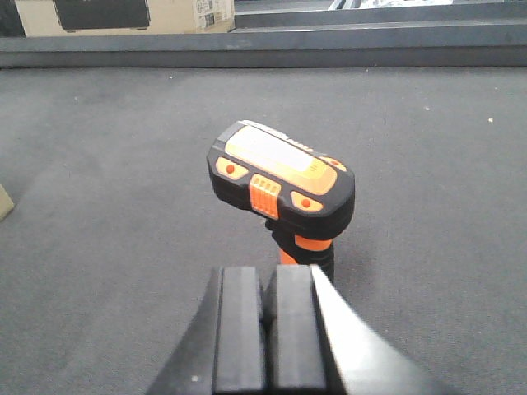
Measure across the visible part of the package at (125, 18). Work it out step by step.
Actual span: about 52.2 cm
Edge pixels: (20, 18), (233, 18)
Apparent span = 233 - 20 = 213 px
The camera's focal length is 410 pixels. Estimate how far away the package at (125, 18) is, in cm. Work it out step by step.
Distance = focal length * actual span / apparent span = 410 * 52.2 / 213 = 100.5 cm
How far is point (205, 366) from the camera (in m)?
0.080
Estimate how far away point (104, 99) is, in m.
0.857
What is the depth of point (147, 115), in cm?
77.1
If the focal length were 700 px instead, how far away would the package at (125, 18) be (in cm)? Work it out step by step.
Distance = focal length * actual span / apparent span = 700 * 52.2 / 213 = 171.5 cm
